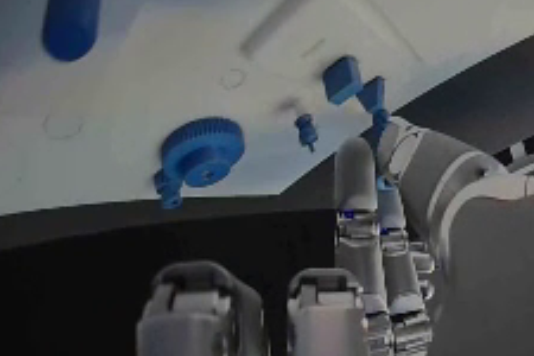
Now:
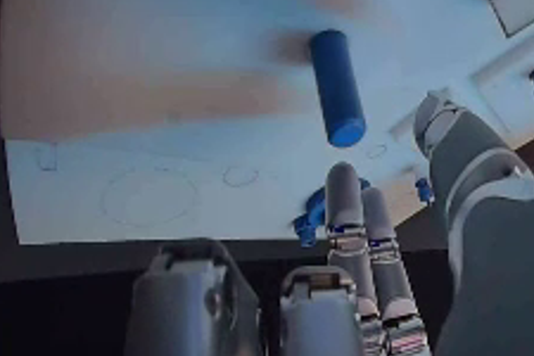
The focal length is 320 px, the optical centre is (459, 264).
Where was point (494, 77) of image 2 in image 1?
out of view
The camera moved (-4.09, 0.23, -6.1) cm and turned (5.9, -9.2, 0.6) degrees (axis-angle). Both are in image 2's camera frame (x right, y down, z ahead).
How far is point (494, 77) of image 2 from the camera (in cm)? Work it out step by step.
Match in image 1: out of view, so can't triangulate
Depth by eye ≈ 19.6 cm
